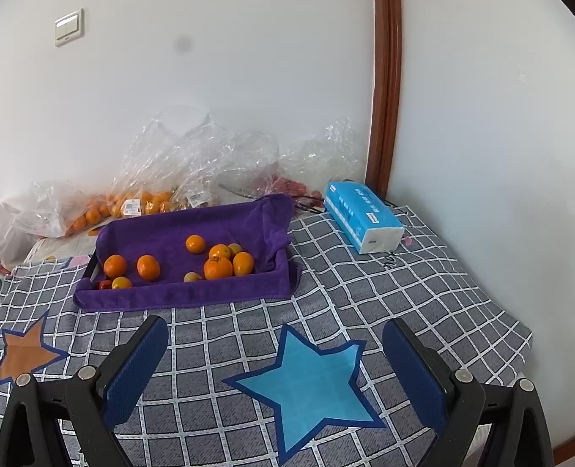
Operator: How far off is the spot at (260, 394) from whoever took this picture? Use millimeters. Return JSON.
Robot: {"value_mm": 233}
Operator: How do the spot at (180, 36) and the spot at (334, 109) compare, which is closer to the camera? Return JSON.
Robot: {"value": "spot at (180, 36)"}
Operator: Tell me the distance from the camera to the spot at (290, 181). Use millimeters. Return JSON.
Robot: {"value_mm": 595}
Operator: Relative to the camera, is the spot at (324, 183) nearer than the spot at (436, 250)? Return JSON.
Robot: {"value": false}
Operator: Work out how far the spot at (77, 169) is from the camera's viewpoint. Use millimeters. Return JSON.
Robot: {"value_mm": 502}
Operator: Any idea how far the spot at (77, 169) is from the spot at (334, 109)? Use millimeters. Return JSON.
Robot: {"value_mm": 693}
